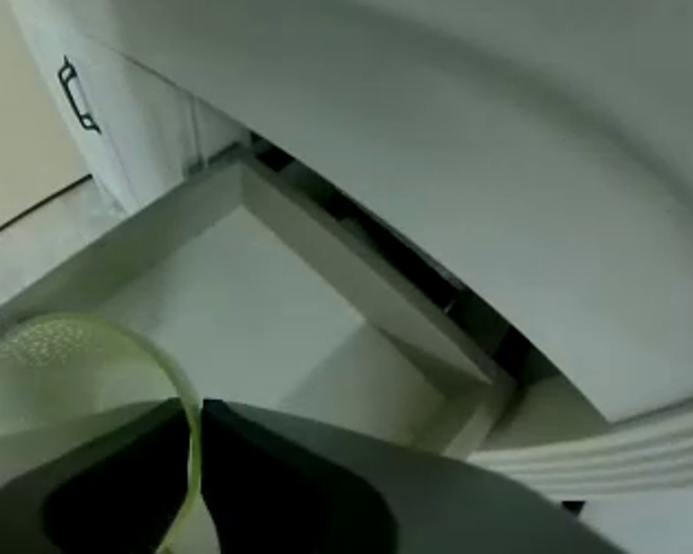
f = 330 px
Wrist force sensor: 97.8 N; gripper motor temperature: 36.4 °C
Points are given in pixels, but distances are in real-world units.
Question: Let me check the distance from the spot at (206, 173) to the spot at (363, 327). A rough figure will do.
Answer: 171 millimeters

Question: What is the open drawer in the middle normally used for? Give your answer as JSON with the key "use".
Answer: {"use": "storing household items"}

Question: Could you work out the distance between the spot at (3, 142) and the pale green translucent bowl @ (45, 365)? A rough figure will do.
Answer: 1064 millimeters

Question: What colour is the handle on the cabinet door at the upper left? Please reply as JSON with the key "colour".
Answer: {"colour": "black"}

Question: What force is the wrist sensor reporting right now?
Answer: The wrist force sensor is reporting 97.8 N.

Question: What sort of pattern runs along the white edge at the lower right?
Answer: It has parallel ridges or grooves running along it.

